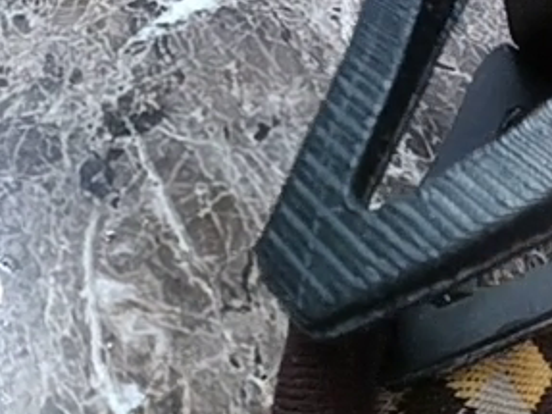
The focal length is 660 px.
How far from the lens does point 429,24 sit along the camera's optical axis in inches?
3.27

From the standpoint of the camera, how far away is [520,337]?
110 millimetres

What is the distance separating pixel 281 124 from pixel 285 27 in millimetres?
33

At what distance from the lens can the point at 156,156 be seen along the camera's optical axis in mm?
140

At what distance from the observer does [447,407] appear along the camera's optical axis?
0.115 meters

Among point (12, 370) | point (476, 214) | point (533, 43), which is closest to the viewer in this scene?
point (476, 214)

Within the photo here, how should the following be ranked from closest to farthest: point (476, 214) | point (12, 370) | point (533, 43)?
point (476, 214) → point (12, 370) → point (533, 43)

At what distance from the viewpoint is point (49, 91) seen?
145 millimetres

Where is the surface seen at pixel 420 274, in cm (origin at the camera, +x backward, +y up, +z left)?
(-7.4, -0.8, -1.6)

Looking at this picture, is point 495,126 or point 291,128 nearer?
point 495,126

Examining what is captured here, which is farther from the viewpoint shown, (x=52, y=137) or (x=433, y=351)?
(x=52, y=137)

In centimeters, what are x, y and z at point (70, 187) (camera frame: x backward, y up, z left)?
(-13.2, 0.4, 4.3)

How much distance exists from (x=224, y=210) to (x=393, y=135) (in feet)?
0.191

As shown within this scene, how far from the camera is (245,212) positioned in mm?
135

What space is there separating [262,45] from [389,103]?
0.288ft

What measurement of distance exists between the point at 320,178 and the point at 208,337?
0.161ft

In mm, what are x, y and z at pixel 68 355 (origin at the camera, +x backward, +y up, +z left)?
(-113, -27, 37)

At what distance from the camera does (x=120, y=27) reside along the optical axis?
0.159 m

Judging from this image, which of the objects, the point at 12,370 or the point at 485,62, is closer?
the point at 12,370

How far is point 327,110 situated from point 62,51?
0.093m

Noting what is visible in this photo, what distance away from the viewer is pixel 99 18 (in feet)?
0.526

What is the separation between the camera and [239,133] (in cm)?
14.6

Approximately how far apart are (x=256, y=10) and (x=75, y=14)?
4.8cm
